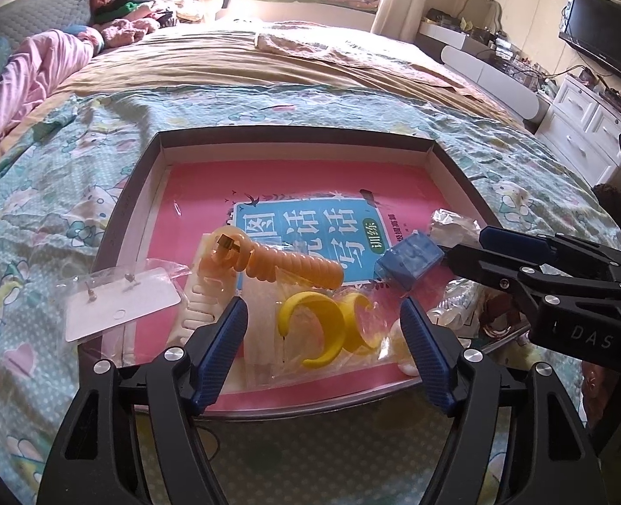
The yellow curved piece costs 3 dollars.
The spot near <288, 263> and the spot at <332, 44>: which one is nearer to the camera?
the spot near <288, 263>
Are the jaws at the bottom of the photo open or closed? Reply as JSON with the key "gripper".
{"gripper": "open"}
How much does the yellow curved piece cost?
3 dollars
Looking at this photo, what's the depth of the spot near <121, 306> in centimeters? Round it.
10 cm
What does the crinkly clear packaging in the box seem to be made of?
Thin clear plastic
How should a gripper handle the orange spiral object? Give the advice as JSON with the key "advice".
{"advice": "Grip it gently around the middle of the coil and lift slowly, so it doesn't get squashed or snag on the things around it."}
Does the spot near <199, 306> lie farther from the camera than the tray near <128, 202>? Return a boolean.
false
